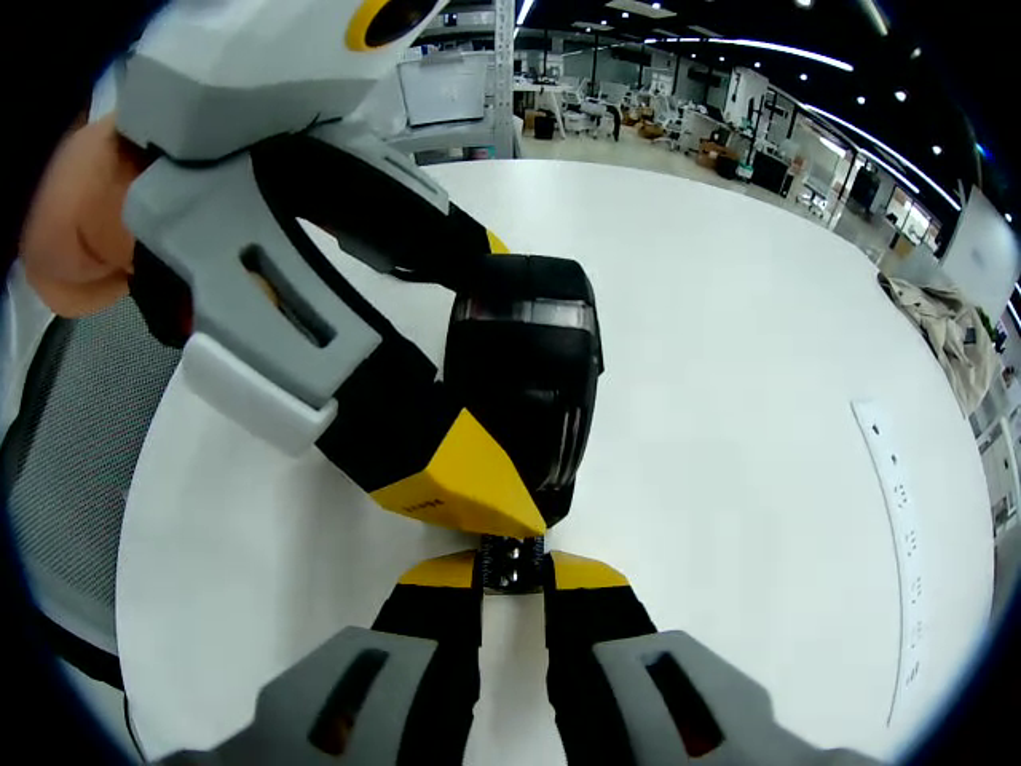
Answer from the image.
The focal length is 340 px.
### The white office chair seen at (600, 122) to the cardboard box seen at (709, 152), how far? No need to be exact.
Approximately 145 centimeters.

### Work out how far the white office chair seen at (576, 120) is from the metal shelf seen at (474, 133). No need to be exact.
Looks like 392 centimeters.

